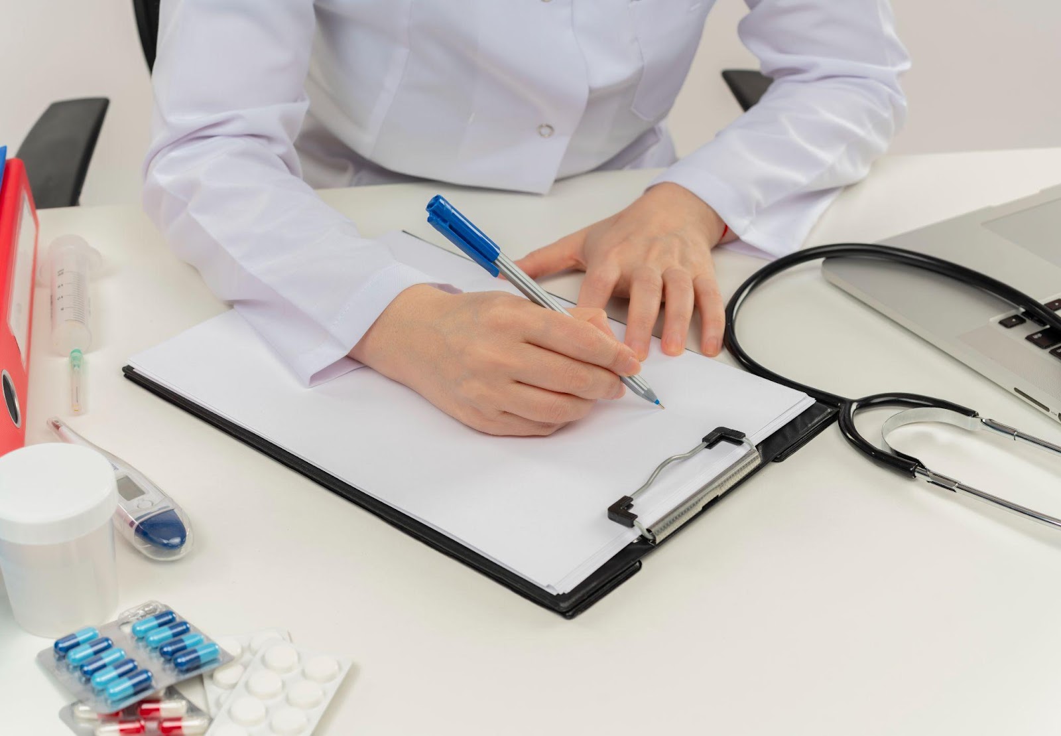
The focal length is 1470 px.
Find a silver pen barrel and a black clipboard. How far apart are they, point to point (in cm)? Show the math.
Silver pen barrel: at (555, 306), depth ~ 76.5 cm
Black clipboard: at (477, 562), depth ~ 66.2 cm
Gap in the image plane ~ 12.5 cm
Depth gap = 76.5 - 66.2 = 10.3 cm
Total distance = sqrt(gap in the image plane**2 + depth gap**2) = sqrt(12.5**2 + 10.3**2) = 16.2 cm
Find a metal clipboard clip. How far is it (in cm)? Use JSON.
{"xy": [696, 497], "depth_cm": 68.6}
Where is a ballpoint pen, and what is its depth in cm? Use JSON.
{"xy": [508, 269], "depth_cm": 76.2}
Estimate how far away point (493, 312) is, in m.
0.743
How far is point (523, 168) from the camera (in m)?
0.988
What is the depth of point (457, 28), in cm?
93.6
